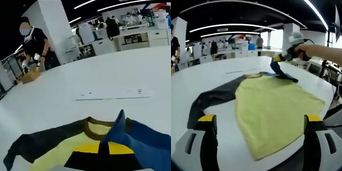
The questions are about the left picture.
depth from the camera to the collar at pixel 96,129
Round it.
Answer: 27 centimeters.
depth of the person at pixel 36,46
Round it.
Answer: 135 centimeters.
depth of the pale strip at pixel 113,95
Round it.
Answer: 39 centimeters.
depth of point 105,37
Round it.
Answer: 208 centimeters.
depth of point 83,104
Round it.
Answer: 42 centimeters.
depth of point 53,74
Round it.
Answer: 98 centimeters.
